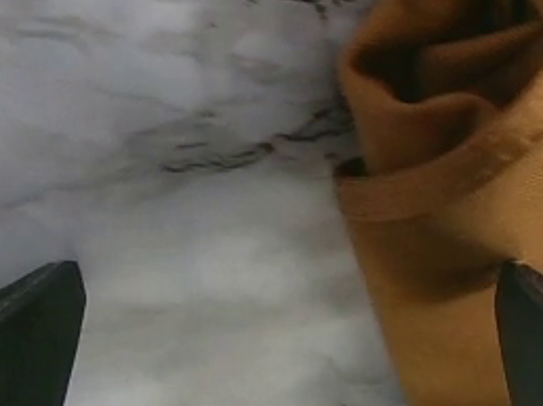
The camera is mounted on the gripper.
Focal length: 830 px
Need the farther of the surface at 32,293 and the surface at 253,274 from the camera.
the surface at 253,274

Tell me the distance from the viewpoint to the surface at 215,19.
13.8 cm

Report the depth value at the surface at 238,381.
19.7 cm

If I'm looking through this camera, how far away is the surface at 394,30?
14.5 cm

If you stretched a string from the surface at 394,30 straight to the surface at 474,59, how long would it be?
1.5 cm

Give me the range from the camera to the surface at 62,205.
14.7 cm

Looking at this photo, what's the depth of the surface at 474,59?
14.1 cm

